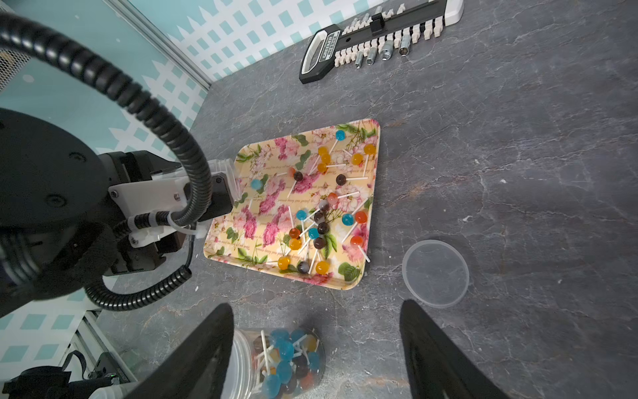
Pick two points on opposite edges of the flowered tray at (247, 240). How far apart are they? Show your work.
Real span ≈ 21.5 cm
Edge pixels: (280, 276), (313, 130)
Apparent span = √((313 - 280)² + (276 - 130)²) = 150 px
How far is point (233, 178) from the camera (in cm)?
19.9
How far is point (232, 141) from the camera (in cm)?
52.7
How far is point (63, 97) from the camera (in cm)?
54.4
